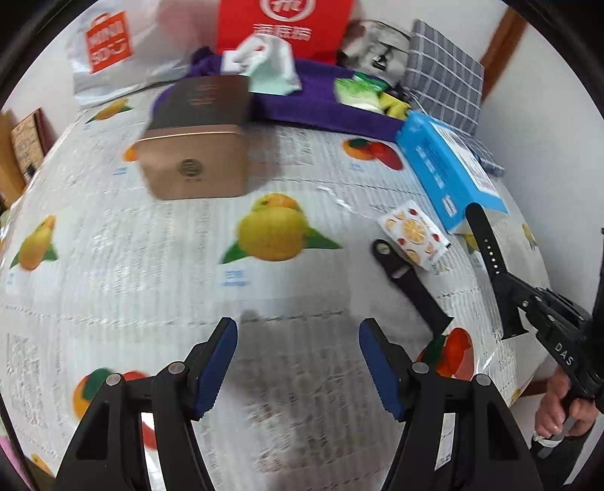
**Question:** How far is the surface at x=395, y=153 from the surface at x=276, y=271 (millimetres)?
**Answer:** 230mm

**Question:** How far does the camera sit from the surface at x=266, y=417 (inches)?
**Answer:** 4.5in

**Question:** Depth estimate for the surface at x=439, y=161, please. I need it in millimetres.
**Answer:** 203mm

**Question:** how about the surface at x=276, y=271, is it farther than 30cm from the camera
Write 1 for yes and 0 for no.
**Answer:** 0

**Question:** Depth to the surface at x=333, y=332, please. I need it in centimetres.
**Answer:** 14.5cm

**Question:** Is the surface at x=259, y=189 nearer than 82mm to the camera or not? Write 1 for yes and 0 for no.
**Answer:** 0

